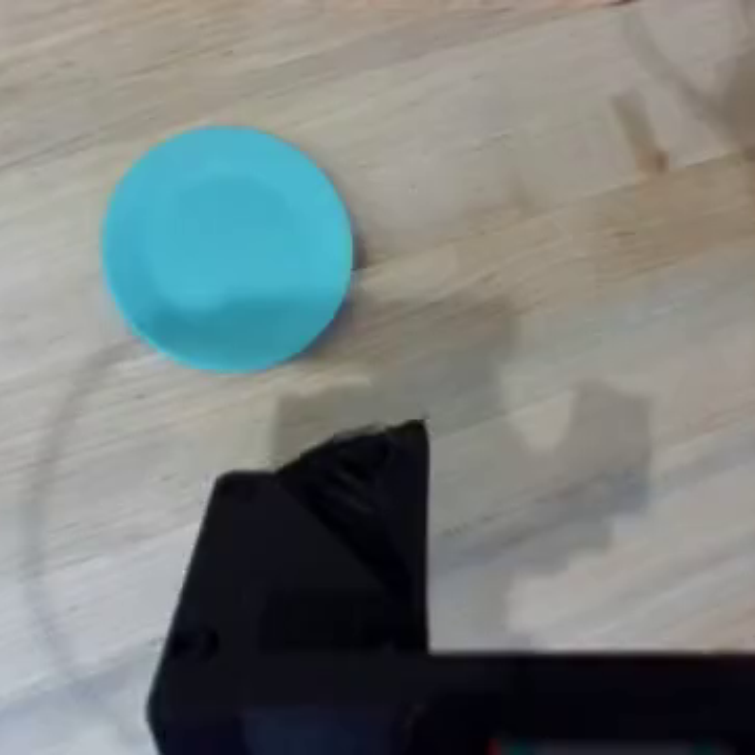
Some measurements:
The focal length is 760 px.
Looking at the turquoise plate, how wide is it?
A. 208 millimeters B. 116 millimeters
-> B
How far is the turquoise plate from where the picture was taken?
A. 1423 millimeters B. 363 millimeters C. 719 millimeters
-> B
